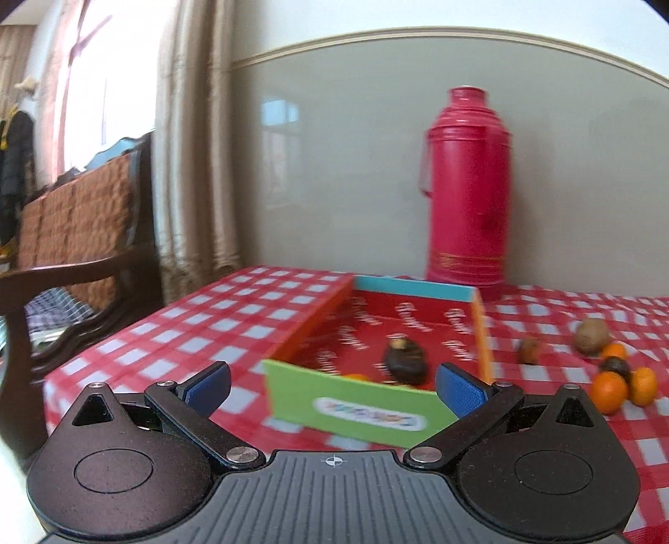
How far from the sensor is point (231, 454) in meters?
0.060

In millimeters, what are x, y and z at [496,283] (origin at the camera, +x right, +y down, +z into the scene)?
(268, -10, 467)

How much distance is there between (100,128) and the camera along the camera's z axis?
101.4 cm

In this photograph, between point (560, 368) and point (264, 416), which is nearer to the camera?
point (264, 416)

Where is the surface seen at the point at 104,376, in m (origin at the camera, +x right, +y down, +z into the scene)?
(-0.260, 0.099, 0.273)

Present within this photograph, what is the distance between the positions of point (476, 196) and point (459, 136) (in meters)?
0.097

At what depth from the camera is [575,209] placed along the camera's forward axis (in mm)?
484

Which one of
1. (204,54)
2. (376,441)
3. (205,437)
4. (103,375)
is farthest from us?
(204,54)

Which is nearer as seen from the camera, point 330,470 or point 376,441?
point 330,470

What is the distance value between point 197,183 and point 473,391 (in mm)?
717

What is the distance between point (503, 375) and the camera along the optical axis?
28.6 centimetres

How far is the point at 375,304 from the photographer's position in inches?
16.92

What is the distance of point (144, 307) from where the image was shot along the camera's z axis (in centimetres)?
72.5

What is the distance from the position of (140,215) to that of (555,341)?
3.069 feet

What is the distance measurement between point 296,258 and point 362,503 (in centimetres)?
70.8

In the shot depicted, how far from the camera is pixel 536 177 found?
500mm

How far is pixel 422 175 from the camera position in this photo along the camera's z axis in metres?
0.577
